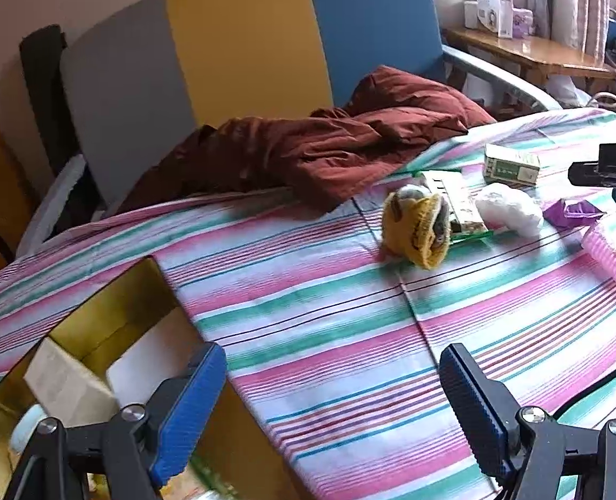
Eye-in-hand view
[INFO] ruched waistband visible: No
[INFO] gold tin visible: Yes
